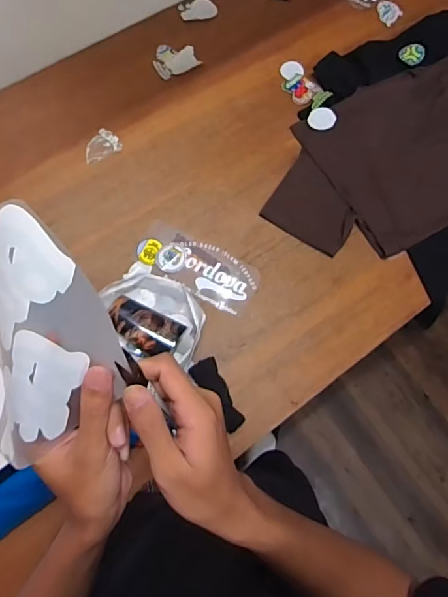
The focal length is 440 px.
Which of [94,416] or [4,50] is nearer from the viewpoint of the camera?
[94,416]

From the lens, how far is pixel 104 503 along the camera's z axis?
0.31m

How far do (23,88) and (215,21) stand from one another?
1.567ft

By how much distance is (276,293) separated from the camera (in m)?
0.87

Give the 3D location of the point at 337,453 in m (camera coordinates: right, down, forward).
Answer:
(0.388, 0.531, 1.596)

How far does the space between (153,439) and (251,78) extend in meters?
0.92

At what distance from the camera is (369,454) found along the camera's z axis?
1606mm

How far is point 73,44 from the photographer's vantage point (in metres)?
0.95

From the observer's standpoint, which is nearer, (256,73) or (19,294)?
(19,294)

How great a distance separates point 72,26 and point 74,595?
102.9 cm

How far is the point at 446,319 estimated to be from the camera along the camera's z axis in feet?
5.71

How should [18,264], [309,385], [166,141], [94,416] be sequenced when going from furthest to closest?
[166,141] > [309,385] > [94,416] > [18,264]

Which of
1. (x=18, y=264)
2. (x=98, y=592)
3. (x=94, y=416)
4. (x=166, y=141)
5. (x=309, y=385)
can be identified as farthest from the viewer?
(x=166, y=141)

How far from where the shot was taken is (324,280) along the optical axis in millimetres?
881

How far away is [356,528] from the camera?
5.120 feet

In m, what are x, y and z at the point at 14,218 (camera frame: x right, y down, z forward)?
(-0.117, -0.045, 0.238)

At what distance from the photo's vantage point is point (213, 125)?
3.121 ft

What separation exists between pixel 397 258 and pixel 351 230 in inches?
4.22

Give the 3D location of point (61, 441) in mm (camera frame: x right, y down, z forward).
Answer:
(-112, 97, 306)

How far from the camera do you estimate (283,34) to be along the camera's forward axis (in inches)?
40.36

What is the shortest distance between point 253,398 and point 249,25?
85.8 cm

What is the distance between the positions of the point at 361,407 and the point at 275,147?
104.9 centimetres

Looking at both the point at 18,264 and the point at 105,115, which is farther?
the point at 105,115
